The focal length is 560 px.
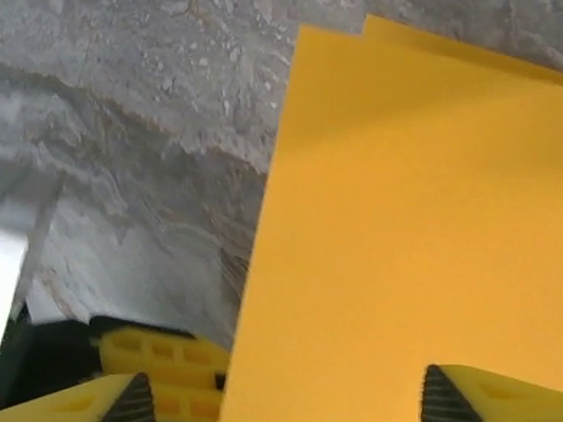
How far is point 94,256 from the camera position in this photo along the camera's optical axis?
285mm

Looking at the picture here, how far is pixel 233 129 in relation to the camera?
204 millimetres

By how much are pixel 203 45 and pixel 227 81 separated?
0.057 ft

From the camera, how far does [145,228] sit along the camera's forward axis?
0.825 ft

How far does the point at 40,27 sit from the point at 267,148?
0.489 feet

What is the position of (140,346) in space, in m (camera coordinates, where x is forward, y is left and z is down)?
(0.197, 0.049, 0.047)

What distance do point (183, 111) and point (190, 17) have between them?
0.036 m

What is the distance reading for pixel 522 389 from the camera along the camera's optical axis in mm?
81

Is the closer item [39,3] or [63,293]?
[39,3]

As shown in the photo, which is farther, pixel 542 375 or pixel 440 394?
pixel 542 375

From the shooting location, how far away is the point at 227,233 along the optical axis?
0.219 metres

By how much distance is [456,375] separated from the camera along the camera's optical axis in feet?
0.281

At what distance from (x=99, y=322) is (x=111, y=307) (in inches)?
3.31

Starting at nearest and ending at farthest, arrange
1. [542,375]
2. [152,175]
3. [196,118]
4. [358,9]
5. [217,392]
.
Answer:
[542,375]
[358,9]
[217,392]
[196,118]
[152,175]

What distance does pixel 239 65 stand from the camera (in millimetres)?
195

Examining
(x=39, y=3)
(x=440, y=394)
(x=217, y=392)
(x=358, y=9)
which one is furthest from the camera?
(x=39, y=3)

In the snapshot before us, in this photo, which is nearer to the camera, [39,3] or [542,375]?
[542,375]

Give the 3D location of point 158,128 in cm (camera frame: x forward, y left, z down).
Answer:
(23.0, 5.1, -3.4)

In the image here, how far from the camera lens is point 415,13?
0.151 m

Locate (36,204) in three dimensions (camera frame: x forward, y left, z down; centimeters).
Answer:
(14.4, 6.3, -0.2)

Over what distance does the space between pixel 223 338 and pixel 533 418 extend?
0.572 ft

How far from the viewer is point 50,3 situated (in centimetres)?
25.7

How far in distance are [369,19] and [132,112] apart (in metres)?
0.120
